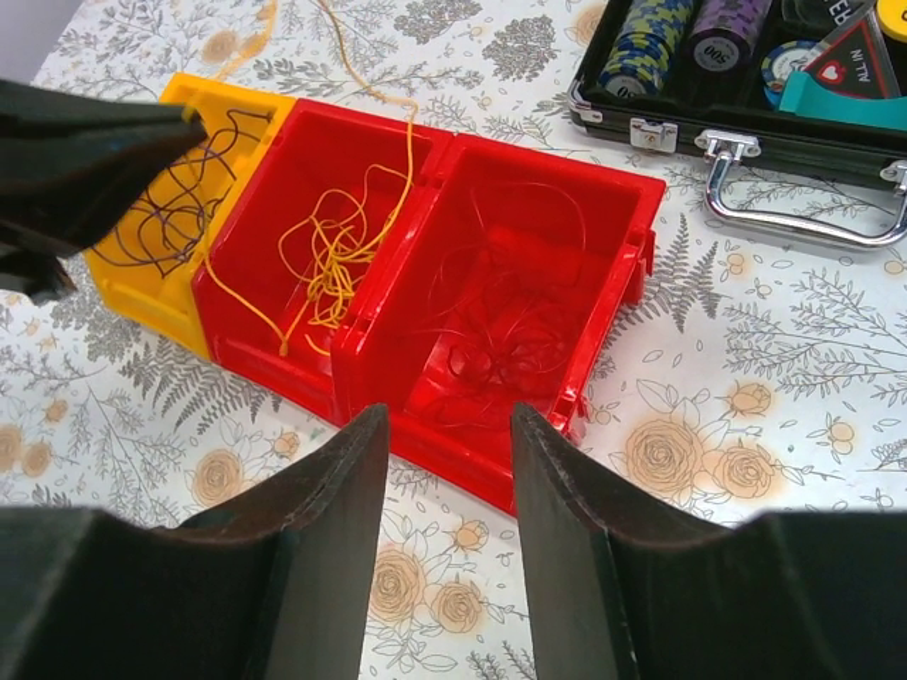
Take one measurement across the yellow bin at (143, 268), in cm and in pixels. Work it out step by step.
Physical size: about 18.0 cm
Edges: (142, 323), (222, 84)
Apparent size = sqrt((222 - 142)^2 + (323 - 84)^2) = 252 px
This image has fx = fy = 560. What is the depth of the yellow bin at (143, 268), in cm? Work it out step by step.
Distance from the camera = focal length * physical size / apparent size = 560 * 18.0 / 252 = 40.0 cm
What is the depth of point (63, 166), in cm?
20.6
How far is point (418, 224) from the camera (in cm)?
30.1
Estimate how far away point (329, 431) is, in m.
0.369
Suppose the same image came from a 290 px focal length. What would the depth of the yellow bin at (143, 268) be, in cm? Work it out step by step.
Distance from the camera = focal length * physical size / apparent size = 290 * 18.0 / 252 = 20.7 cm
